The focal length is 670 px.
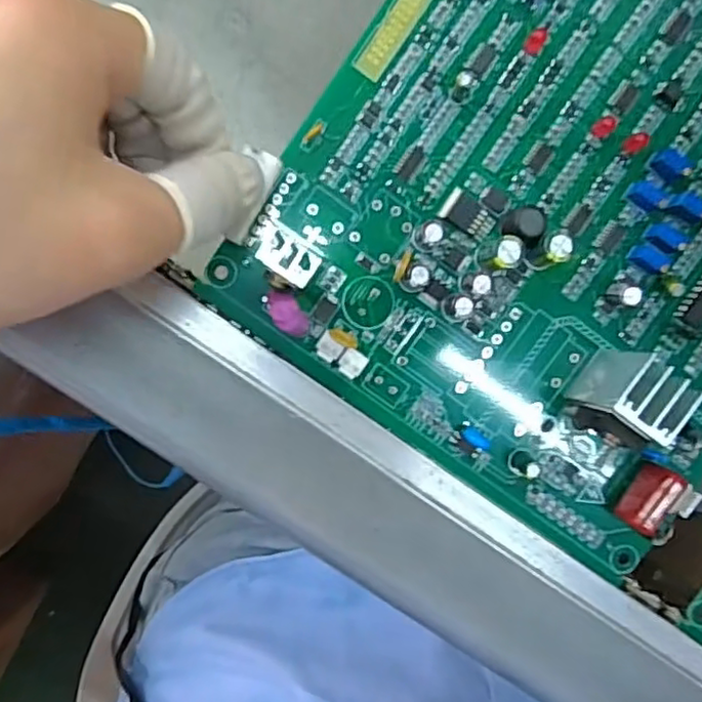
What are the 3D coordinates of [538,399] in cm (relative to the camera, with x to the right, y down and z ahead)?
(6.3, 1.7, 22.3)

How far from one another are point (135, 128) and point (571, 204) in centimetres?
13.4

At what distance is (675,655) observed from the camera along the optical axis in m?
0.219

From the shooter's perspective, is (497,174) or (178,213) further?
(497,174)

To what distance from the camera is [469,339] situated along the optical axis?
0.728 feet

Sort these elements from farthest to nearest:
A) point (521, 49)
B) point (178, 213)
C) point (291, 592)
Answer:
point (291, 592) > point (521, 49) > point (178, 213)

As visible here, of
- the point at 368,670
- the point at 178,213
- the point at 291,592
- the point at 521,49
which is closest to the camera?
the point at 178,213

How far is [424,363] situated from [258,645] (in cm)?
19.9

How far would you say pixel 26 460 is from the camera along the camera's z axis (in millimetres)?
685

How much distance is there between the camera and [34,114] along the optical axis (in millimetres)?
139

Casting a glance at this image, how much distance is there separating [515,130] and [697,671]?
0.623 ft

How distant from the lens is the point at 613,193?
0.724 feet

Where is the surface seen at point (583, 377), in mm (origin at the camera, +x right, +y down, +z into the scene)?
(78, 10, 224)

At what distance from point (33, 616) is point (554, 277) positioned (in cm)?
101.4

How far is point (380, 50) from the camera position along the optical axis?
0.708ft

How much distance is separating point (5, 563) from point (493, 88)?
855mm

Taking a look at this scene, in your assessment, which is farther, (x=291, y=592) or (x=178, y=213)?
(x=291, y=592)

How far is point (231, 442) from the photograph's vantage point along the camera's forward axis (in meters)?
0.207

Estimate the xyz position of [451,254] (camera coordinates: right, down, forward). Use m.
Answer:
(0.032, -0.030, 0.219)

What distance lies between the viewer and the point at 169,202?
164mm

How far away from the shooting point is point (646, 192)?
220mm

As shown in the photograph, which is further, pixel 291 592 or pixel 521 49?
pixel 291 592

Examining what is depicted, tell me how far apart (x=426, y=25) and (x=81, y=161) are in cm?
12.2
